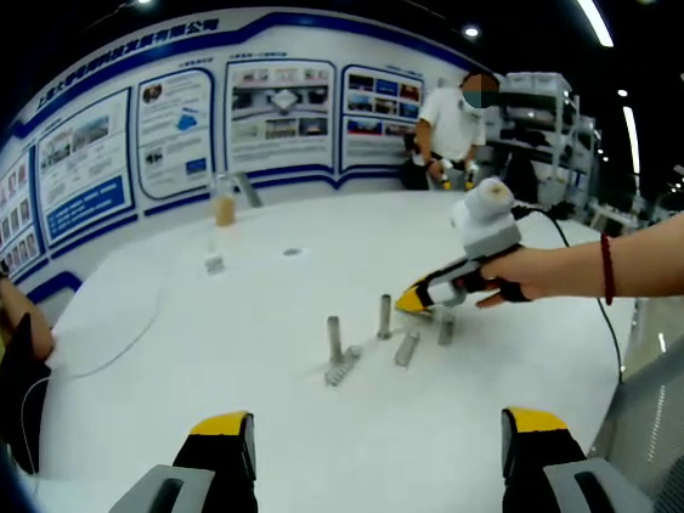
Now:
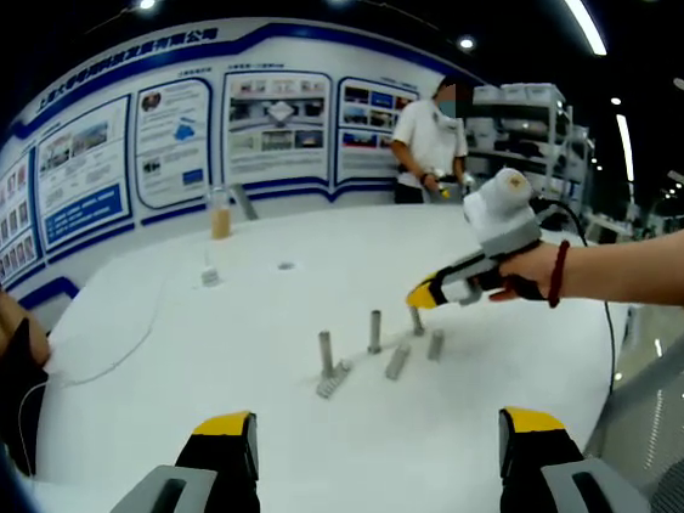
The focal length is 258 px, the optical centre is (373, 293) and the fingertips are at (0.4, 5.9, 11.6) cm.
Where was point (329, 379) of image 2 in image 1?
[338, 365]
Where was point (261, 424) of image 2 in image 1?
[259, 423]
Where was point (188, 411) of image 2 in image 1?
[191, 404]
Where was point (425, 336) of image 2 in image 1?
[435, 321]
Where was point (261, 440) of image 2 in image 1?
[261, 438]
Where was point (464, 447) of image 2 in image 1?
[469, 442]
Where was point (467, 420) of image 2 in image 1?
[476, 410]
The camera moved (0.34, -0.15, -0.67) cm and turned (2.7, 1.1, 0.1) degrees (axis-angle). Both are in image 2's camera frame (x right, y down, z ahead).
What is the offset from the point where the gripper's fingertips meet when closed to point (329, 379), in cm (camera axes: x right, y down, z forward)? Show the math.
In image 1: (338, 365)
Lens distortion: small
Corrected for the turn = (338, 365) rotated by (-2.7, -1.1, -0.1) degrees = (333, 379)
Disparity in x = 333 − 329 = 4 px, too small to triangulate
Depth ≈ 27.8 cm
Right of the camera ≈ -5.0 cm
Down from the camera ≈ 9.7 cm
From the fingertips = (right, down, depth) − fingertips = (-5.0, 9.7, 27.8) − (0.4, 5.9, 11.6) = (-5.4, 3.8, 16.2) cm
Between the fingers? no
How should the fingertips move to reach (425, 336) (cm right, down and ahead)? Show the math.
In image 1: (435, 321)
Lens distortion: small
Corrected for the turn = (435, 321) rotated by (-2.7, -1.1, -0.1) degrees = (430, 333)
Disparity in x = 430 − 425 = 5 px, too small to triangulate
Depth ≈ 35.7 cm
Right of the camera ≈ 7.4 cm
Down from the camera ≈ 6.0 cm
From the fingertips = (right, down, depth) − fingertips = (7.4, 6.0, 35.7) − (0.4, 5.9, 11.6) = (7.0, 0.1, 24.1) cm
Between the fingers? no
